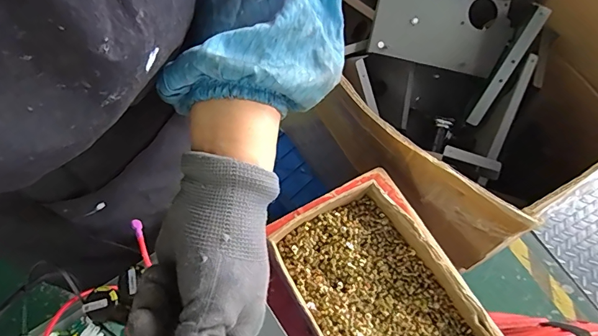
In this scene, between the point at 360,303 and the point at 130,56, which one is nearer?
the point at 130,56

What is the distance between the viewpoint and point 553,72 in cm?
81.7

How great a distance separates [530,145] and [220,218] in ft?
2.73

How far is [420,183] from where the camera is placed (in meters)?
0.55

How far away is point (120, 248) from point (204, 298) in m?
0.20

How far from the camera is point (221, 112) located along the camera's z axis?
9.47 inches

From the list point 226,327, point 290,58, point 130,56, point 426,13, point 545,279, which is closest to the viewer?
point 130,56

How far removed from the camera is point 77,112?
17.2 centimetres

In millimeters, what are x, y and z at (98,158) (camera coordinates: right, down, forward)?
(-139, -6, 273)

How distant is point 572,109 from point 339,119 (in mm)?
477

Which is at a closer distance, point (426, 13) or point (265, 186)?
point (265, 186)

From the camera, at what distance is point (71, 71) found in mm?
148

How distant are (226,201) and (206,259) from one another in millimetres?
33

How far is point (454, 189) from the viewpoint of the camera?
51.2cm

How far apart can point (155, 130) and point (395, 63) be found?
561 millimetres

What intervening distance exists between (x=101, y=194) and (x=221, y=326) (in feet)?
0.48

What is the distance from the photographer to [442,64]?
0.72m

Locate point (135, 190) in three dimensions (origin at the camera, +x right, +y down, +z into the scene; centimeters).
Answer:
(-13.1, 1.8, 31.7)

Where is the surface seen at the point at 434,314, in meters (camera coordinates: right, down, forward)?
(0.136, 0.148, 0.433)

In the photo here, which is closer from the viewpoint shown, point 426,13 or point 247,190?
point 247,190

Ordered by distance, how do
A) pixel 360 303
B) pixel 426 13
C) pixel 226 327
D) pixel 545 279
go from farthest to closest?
pixel 545 279 → pixel 426 13 → pixel 360 303 → pixel 226 327

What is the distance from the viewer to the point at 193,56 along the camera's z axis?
0.716 ft

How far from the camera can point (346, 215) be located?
1.525ft
